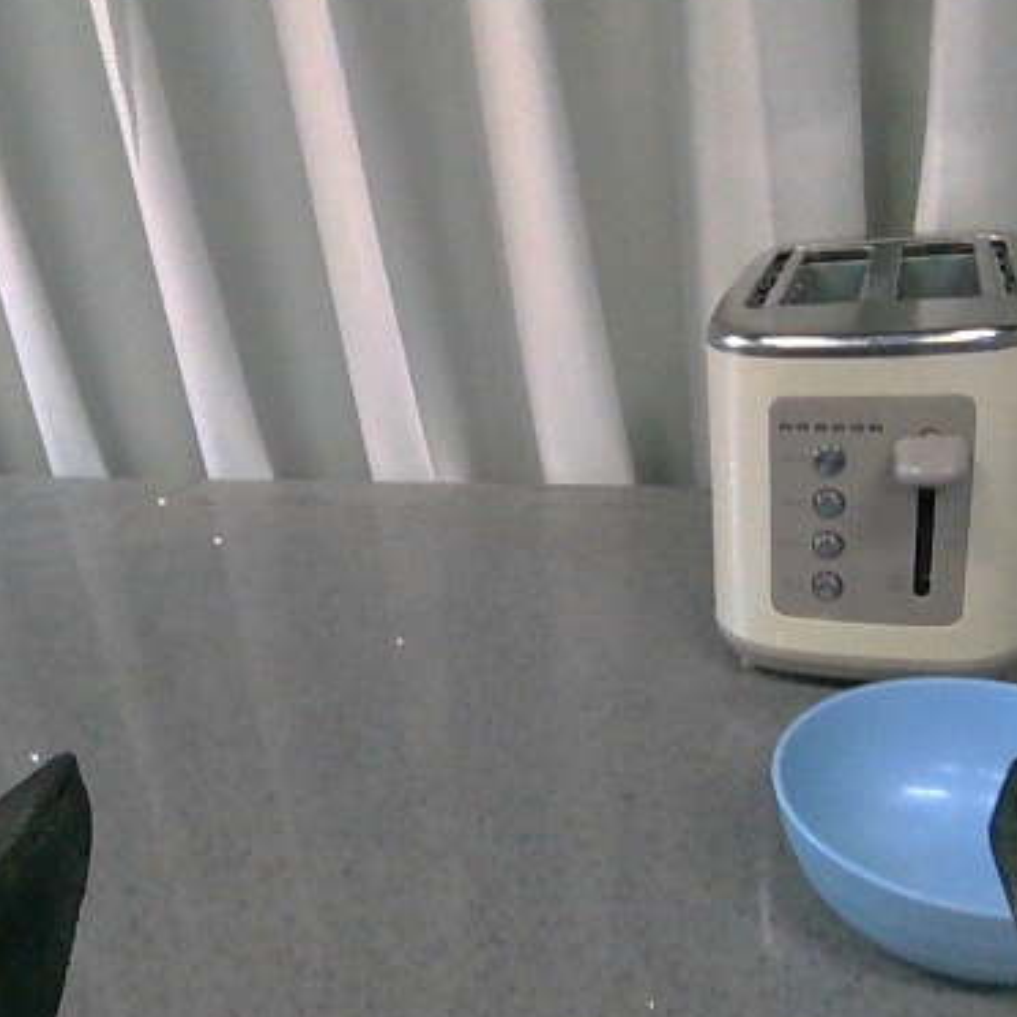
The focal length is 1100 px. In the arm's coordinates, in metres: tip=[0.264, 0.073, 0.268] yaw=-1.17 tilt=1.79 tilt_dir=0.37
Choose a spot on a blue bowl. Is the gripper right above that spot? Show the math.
Blue bowl: pixel (892, 769)
Where the gripper would land: below the picture
Error right in the picture ≈ 0.161 m
Error up in the picture ≈ 0.300 m
Picture right, in the arm's axes = (cos(yaw), sin(yaw)) = (cos(-1.17), sin(-1.17)) = (0.390, -0.921)
Picture up, in the arm's axes = (-sin(yaw), cos(yaw)) = (0.921, 0.390)
Move = error right * picture right + error up * picture up = 0.161 * (0.390, -0.921) + 0.300 * (0.921, 0.390) = (0.339, -0.031) m
New position = tip + move = (0.264, 0.073) + (0.339, -0.031) = (0.603, 0.042) m
Distance to move = sqrt(0.339^2 + (-0.031)^2) = 0.340 m
Lined up (within 0.02 m)? 0.340 >= 0.02, so no
